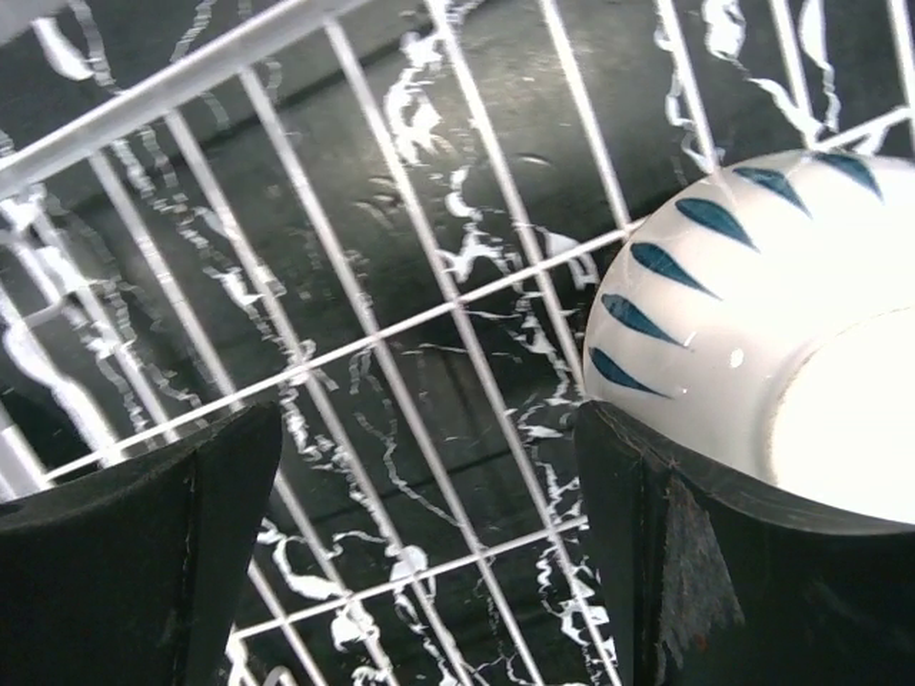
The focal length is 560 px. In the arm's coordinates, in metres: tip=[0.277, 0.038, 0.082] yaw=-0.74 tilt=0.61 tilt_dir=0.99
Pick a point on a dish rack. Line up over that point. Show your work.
Dish rack: at (429, 315)
Spot straight below the gripper: (453, 341)
Error right in the picture: about -0.009 m
Error up in the picture: about 0.010 m
Picture right, in the arm's axes = (cos(yaw), sin(yaw)) = (cos(-0.74), sin(-0.74)) = (0.738, -0.674)
Picture up, in the arm's axes = (-sin(yaw), cos(yaw)) = (0.674, 0.738)
Move = error right * picture right + error up * picture up = -0.009 * (0.738, -0.674) + 0.010 * (0.674, 0.738) = (0.000, 0.013) m
Target = tip + move = (0.277, 0.038) + (0.000, 0.013) = (0.277, 0.051) m
Distance to move = sqrt(0.000^2 + 0.013^2) = 0.013 m
Lined up before moving (within 0.02 m)? 0.013 < 0.02, so yes
